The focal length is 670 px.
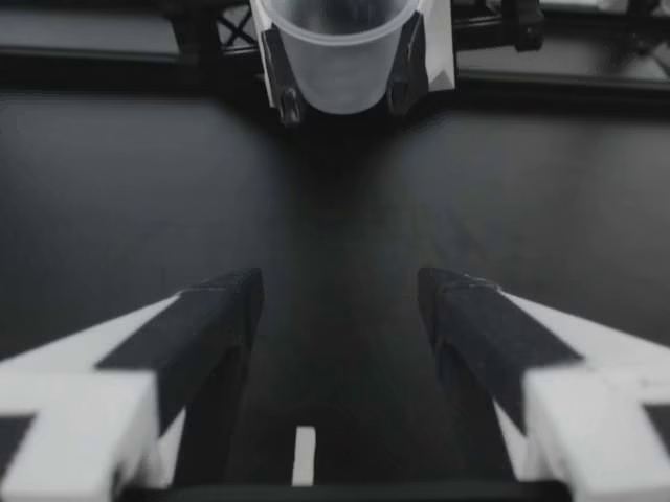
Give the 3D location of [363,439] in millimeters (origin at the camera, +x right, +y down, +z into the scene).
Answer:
(4, 90, 310)

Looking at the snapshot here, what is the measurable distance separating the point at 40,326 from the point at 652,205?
39.1 cm

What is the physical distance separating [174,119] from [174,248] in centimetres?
14.8

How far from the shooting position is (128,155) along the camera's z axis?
0.47m

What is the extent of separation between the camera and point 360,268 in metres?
0.40

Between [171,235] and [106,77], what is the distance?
214mm

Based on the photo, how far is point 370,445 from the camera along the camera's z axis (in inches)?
12.15

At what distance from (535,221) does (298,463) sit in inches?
9.03

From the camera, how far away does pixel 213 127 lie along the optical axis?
505 millimetres

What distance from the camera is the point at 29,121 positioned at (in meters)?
0.50

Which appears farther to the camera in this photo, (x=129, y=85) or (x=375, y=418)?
(x=129, y=85)

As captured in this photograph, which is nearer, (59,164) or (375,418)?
(375,418)

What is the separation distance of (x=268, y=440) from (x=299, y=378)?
38 mm

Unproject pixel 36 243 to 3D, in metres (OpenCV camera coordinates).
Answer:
(-0.193, -0.003, 0.403)

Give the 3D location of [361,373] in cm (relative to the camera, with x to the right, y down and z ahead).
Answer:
(0.3, 6.4, 33.9)

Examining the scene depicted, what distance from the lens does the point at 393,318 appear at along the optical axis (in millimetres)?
368

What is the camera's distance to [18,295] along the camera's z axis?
371 mm

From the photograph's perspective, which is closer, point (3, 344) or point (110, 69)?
point (3, 344)

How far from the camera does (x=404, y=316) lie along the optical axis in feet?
1.21

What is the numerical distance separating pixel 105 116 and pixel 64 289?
18.5cm

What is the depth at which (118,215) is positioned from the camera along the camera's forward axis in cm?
42.5
